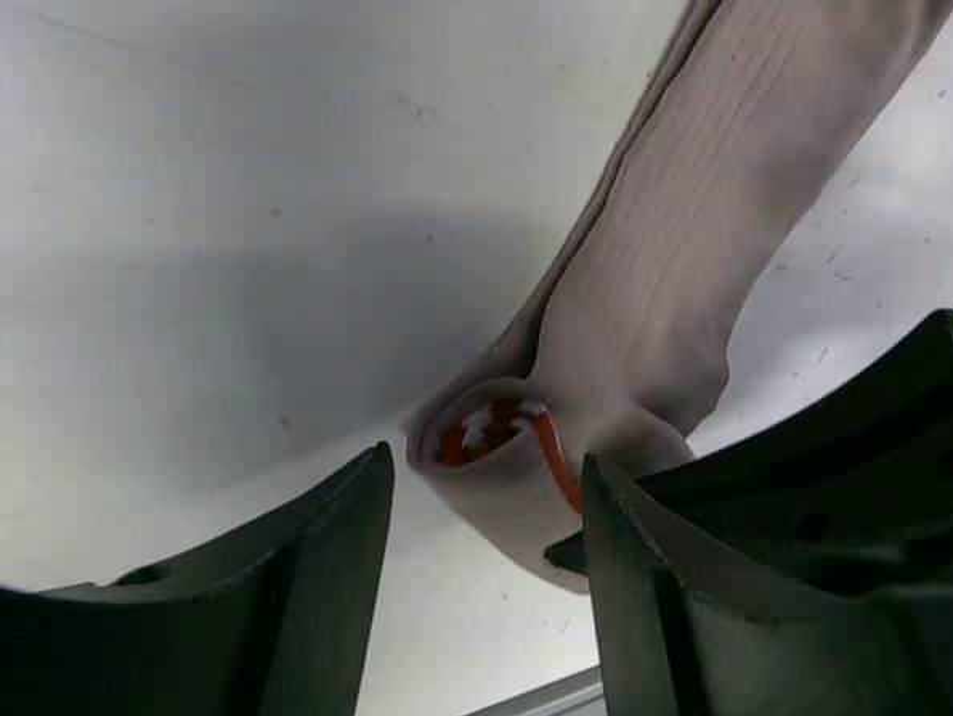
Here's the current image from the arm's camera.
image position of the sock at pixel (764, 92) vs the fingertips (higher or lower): higher
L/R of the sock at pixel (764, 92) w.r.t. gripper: right
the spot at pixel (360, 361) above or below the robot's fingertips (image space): above
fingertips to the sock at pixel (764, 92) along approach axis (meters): 0.09
